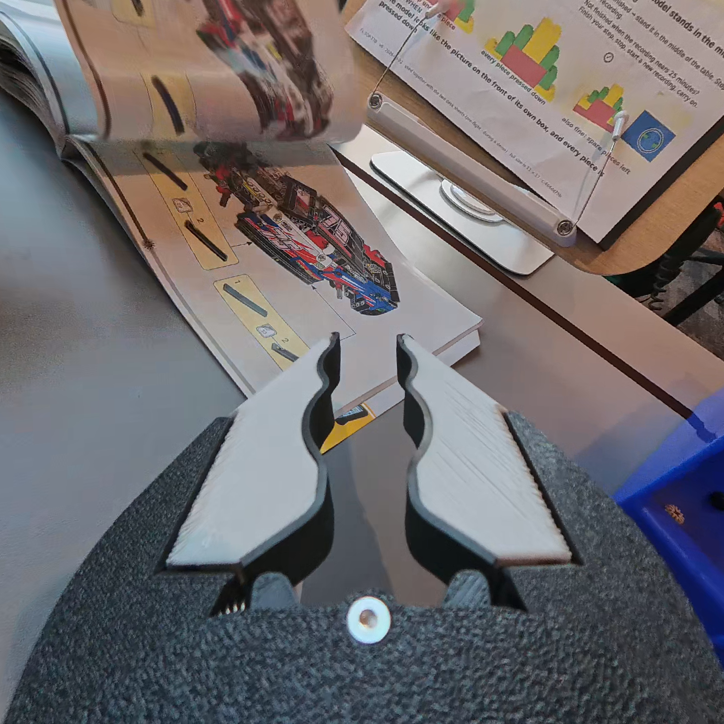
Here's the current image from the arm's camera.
Say which is more distant from the camera: the point at 702,560 or the point at 155,566. -> The point at 702,560.
How far back from the lens is the point at 15,625? -> 4.7 inches.
The point at 506,273 — depth? -> 15.3 inches.
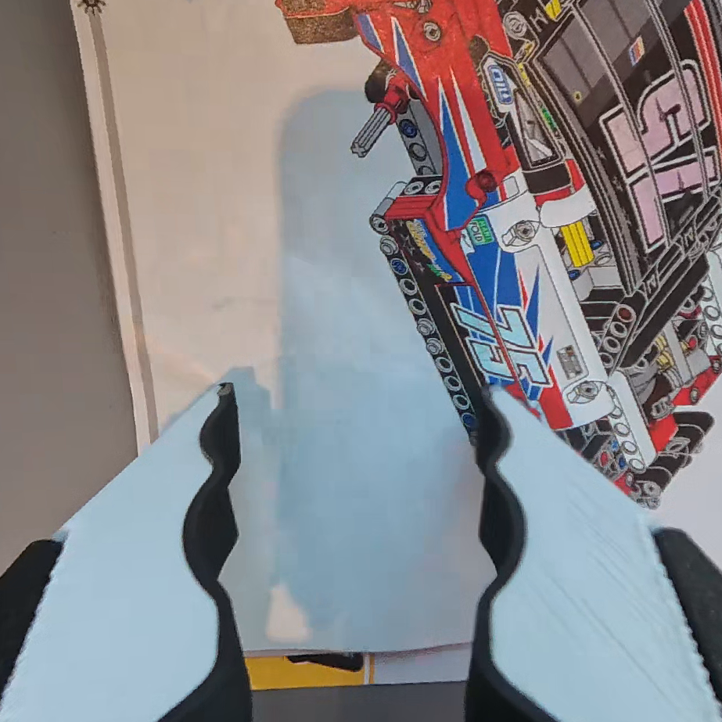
How far back from the lens is the point at 189,350? -> 6.0 inches.
The point at 267,102 — depth? -> 5.8 inches.
